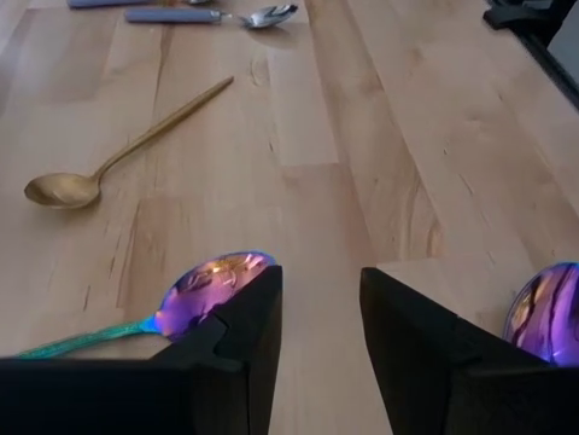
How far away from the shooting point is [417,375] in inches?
2.76

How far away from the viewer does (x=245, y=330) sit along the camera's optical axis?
0.224 feet

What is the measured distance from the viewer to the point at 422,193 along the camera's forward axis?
0.828 feet

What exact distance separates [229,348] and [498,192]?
24.5cm

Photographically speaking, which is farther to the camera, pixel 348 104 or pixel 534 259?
pixel 348 104

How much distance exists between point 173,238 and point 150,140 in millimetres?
88

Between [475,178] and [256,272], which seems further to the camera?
[475,178]

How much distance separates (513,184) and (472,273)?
8.2 centimetres

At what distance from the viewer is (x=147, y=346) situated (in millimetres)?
190

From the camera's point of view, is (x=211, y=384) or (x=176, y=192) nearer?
(x=211, y=384)

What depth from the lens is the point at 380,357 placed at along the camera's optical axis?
8.9cm

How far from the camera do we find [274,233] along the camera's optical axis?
0.760ft

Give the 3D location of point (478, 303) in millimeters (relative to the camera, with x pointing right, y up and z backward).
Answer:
(102, -46, -208)

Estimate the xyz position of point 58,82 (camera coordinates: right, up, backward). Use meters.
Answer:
(-0.186, 0.108, -0.314)

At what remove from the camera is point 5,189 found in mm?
247

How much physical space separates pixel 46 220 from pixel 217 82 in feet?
0.54

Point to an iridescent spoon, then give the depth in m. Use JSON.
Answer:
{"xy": [210, 290], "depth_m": 0.183}

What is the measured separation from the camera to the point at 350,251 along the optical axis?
0.23 metres
